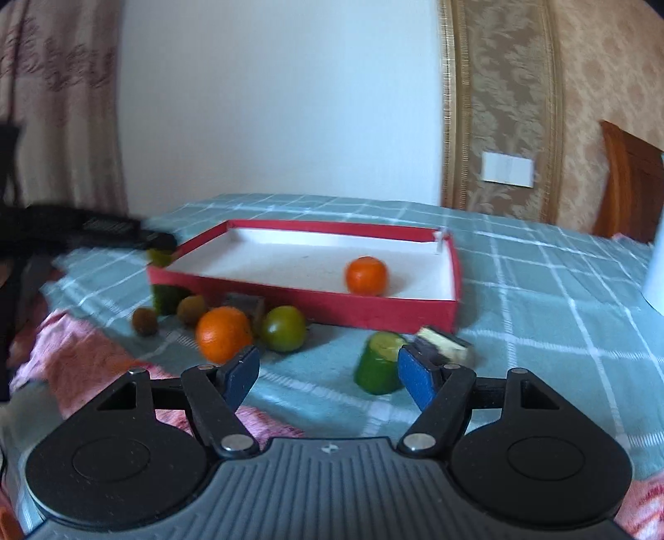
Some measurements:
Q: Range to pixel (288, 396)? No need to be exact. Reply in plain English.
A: From the lens, pixel (288, 396) is about 19 cm away.
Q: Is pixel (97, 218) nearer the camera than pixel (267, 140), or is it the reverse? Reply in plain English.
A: Of the two, pixel (97, 218) and pixel (267, 140), the one nearest the camera is pixel (97, 218).
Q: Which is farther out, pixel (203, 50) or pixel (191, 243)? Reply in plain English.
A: Of pixel (203, 50) and pixel (191, 243), the camera is farther from pixel (203, 50).
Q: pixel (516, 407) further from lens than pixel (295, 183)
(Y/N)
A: N
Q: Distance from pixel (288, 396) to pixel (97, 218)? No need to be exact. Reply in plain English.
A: From pixel (97, 218) to pixel (288, 396) it is 16 cm.
